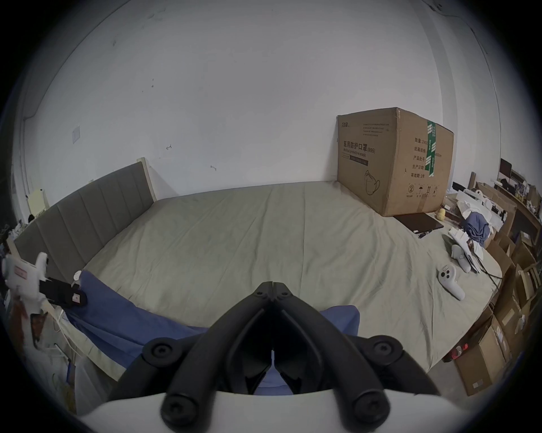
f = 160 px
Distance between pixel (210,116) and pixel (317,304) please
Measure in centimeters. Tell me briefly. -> approx 119.3 centimetres
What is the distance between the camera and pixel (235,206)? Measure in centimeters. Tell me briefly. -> Roughly 84.0 centimetres from the viewpoint.
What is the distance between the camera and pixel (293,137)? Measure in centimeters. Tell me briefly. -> Maybe 102.5 centimetres.
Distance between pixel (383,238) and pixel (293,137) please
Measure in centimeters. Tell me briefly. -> About 86.4 centimetres apart.
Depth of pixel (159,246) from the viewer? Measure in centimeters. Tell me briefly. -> Looks like 55.4 centimetres.
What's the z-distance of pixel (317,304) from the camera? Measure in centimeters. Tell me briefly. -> 31.9 centimetres, roughly.
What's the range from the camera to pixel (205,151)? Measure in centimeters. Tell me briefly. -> 103.5 centimetres or so.
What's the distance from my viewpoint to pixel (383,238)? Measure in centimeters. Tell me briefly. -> Somewhere near 49.8 centimetres.
